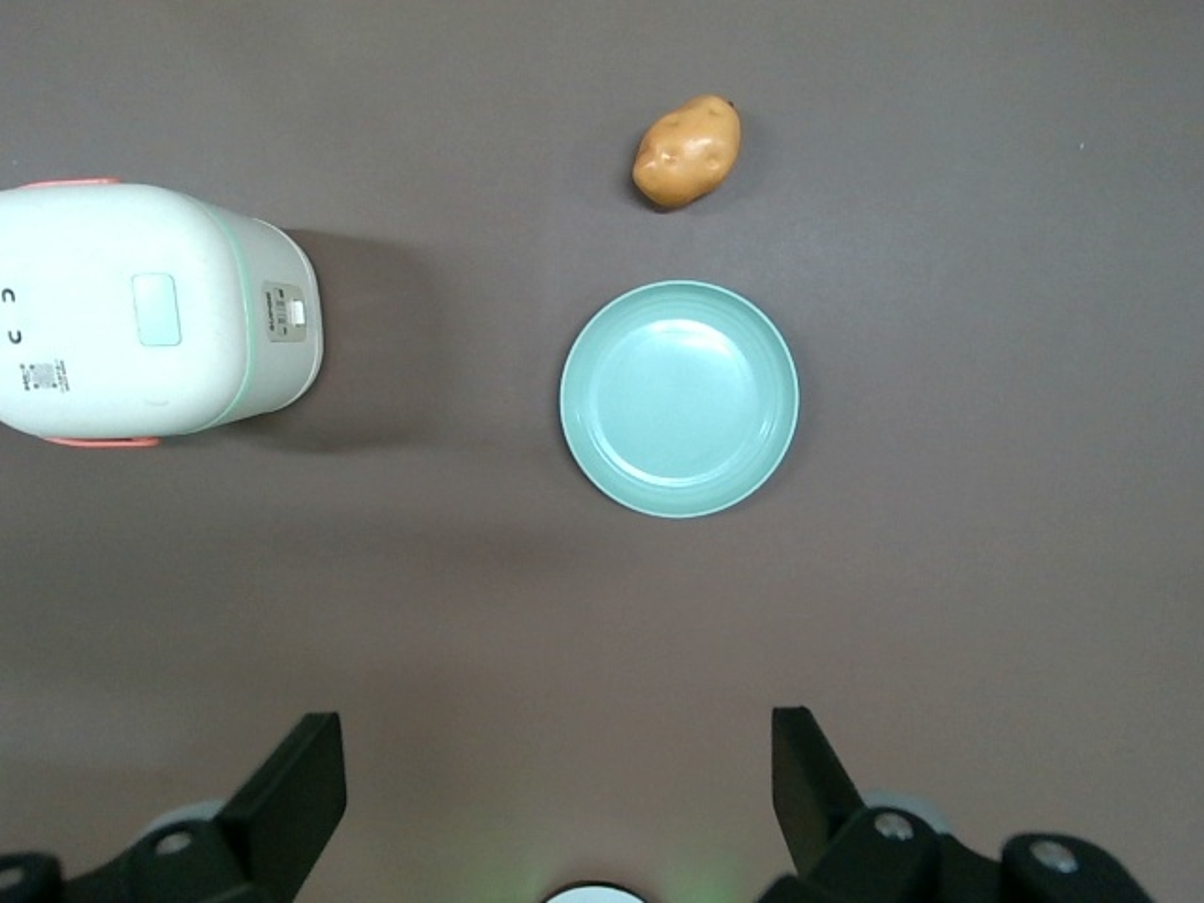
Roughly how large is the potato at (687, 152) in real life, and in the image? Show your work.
Physical size ~ 9.0 cm
Edge pixels: (646, 194), (732, 108)
Size in pixels = sqrt((732 - 646)**2 + (194 - 108)**2) = 122 px
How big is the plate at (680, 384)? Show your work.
Physical size ~ 19.6 cm
Edge pixels: (561, 398), (798, 398)
Size in pixels = 798 - 561 = 237 px
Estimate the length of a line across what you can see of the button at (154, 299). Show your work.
Physical size ~ 4.4 cm
Edge pixels: (151, 273), (161, 344)
Size in pixels = sqrt((161 - 151)**2 + (344 - 273)**2) = 72 px
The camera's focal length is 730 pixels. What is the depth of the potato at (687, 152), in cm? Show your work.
Distance from the camera = focal length * physical size / size in pixels = 730 * 9.0 / 122 = 53.9 cm
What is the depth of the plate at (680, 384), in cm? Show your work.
Distance from the camera = focal length * physical size / size in pixels = 730 * 19.6 / 237 = 60.4 cm
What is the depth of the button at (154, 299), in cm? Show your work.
Distance from the camera = focal length * physical size / size in pixels = 730 * 4.4 / 72 = 44.6 cm
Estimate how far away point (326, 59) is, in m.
0.590
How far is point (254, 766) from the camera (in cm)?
69.7
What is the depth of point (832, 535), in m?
0.640
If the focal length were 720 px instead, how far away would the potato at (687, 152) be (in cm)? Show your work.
Distance from the camera = focal length * physical size / size in pixels = 720 * 9.0 / 122 = 53.1 cm
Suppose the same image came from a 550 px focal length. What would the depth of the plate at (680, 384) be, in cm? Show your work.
Distance from the camera = focal length * physical size / size in pixels = 550 * 19.6 / 237 = 45.5 cm
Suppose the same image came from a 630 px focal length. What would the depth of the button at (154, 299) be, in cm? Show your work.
Distance from the camera = focal length * physical size / size in pixels = 630 * 4.4 / 72 = 38.5 cm
